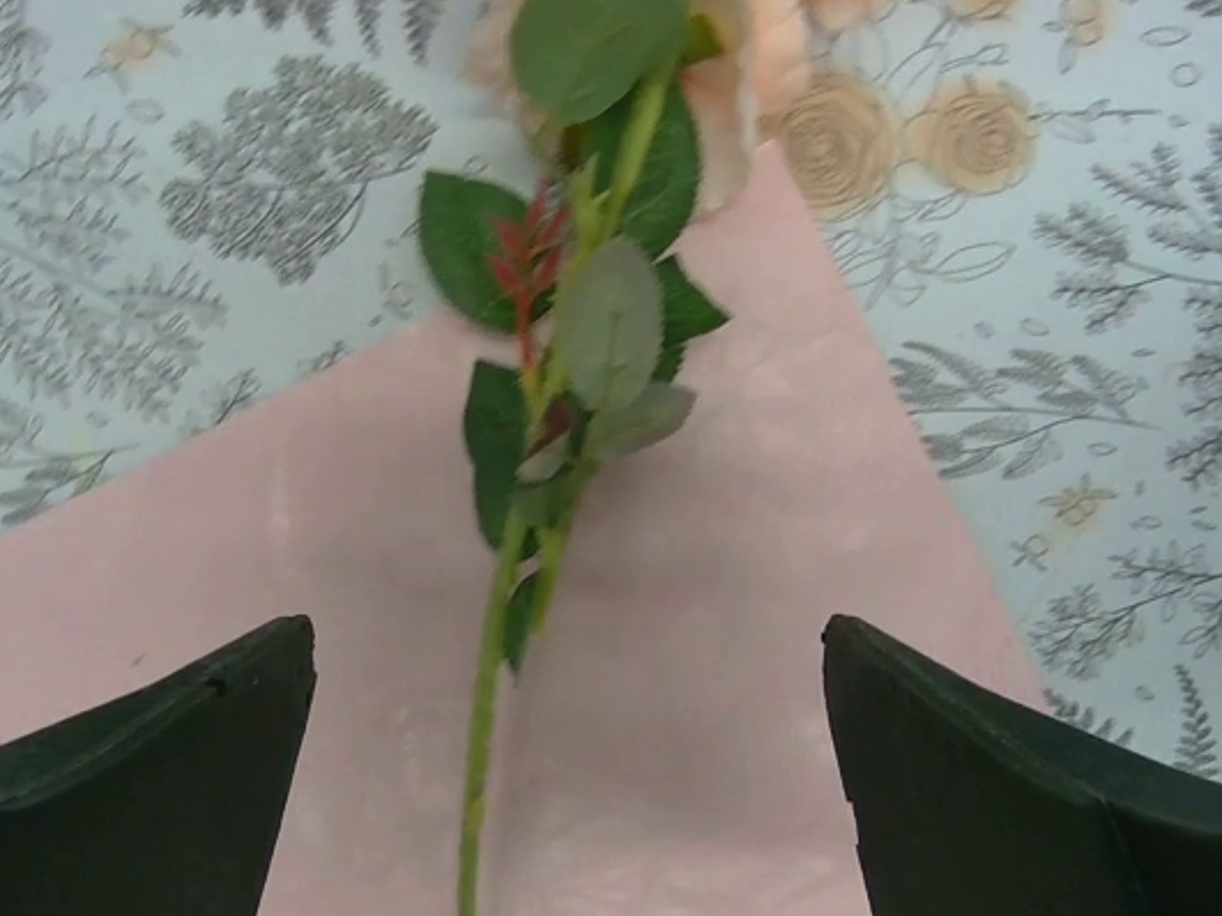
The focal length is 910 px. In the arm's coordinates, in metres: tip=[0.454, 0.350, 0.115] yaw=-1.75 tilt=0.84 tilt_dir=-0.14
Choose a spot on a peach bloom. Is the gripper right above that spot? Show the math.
Peach bloom: at (744, 86)
Where the gripper would land: (588, 583)
Gap right in the picture: about 0.037 m
Gap up in the picture: about 0.112 m
Picture right, in the arm's axes = (cos(yaw), sin(yaw)) = (cos(-1.75), sin(-1.75)) = (-0.178, -0.984)
Picture up, in the arm's axes = (-sin(yaw), cos(yaw)) = (0.984, -0.178)
Move = gap right * picture right + gap up * picture up = 0.037 * (-0.178, -0.984) + 0.112 * (0.984, -0.178) = (0.104, -0.056) m
New position = tip + move = (0.454, 0.350) + (0.104, -0.056) = (0.558, 0.294) m
Distance to move = sqrt(0.104^2 + (-0.056)^2) = 0.118 m
Lined up (within 0.02 m)? 0.118 >= 0.02, so no
